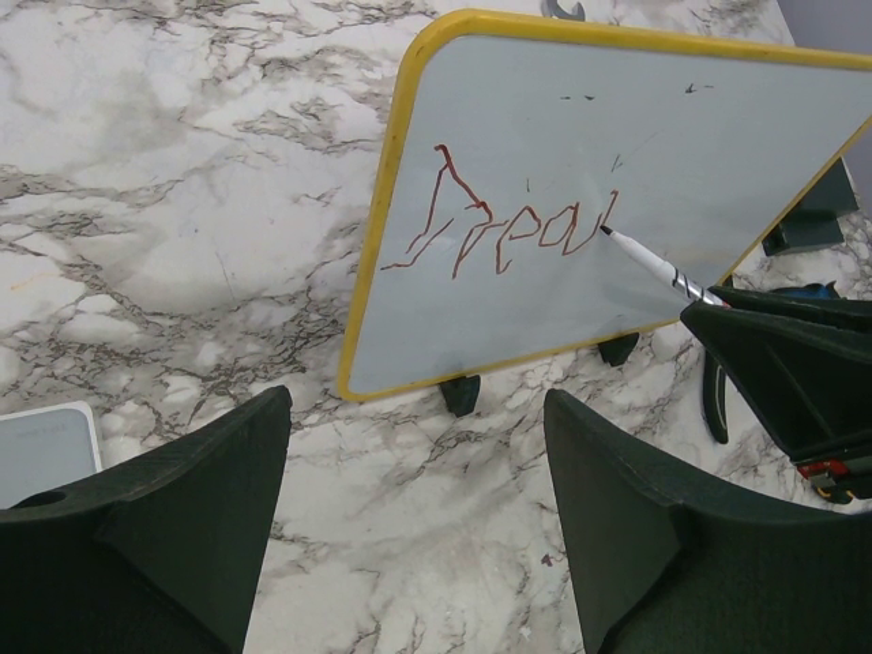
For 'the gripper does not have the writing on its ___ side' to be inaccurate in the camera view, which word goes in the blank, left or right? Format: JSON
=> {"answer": "right"}
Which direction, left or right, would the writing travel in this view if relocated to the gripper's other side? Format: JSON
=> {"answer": "left"}
